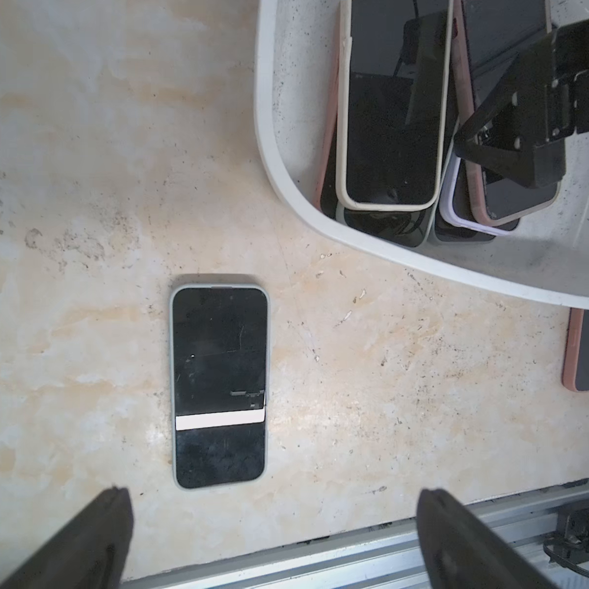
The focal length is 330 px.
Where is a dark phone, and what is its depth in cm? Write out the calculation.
Pixel: (218, 315)
Edge pixels: (219, 285), (219, 484)
Size in the image = 484 - 285 = 199 px
Physical size: about 14.3 cm
Distance from the camera = focal length * physical size / size in the image = 330 * 14.3 / 199 = 23.7 cm
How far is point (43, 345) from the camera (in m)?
0.221
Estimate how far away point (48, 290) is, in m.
0.217
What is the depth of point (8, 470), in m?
0.224
